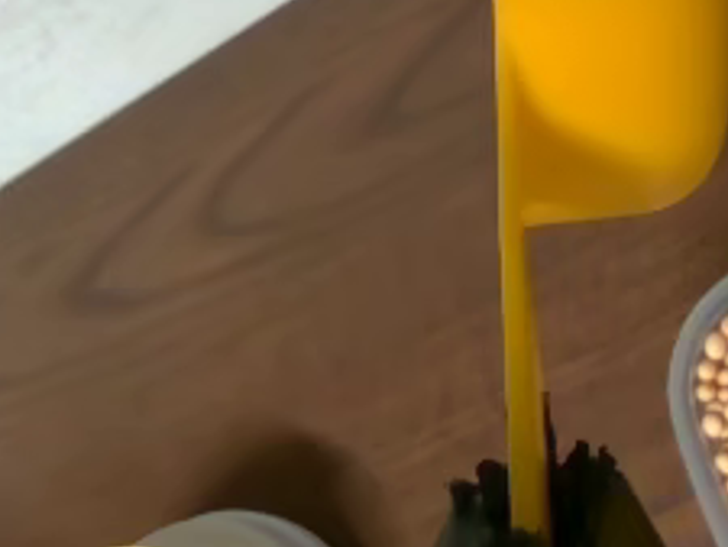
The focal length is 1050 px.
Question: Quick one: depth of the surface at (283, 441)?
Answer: About 48.5 centimeters.

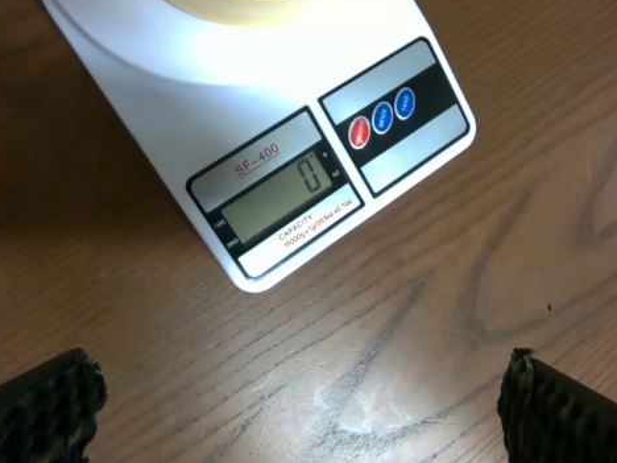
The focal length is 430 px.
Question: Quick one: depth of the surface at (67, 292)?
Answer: About 19.4 centimeters.

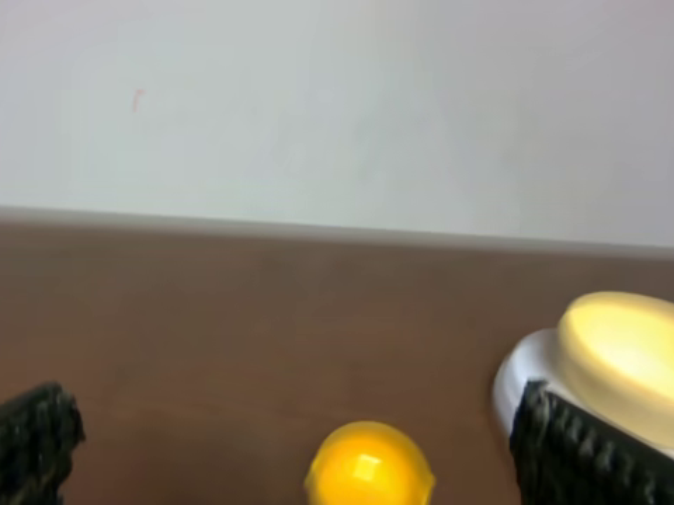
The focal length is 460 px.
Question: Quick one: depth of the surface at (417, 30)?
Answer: About 52.8 centimeters.

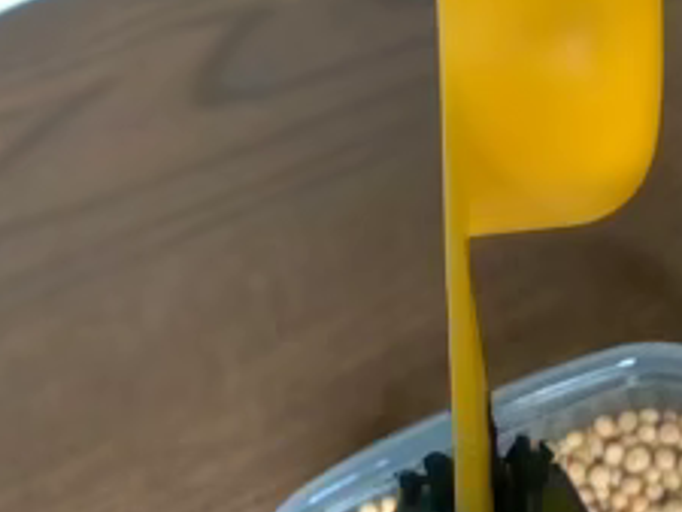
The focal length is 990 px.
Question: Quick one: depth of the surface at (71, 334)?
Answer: About 40.3 centimeters.

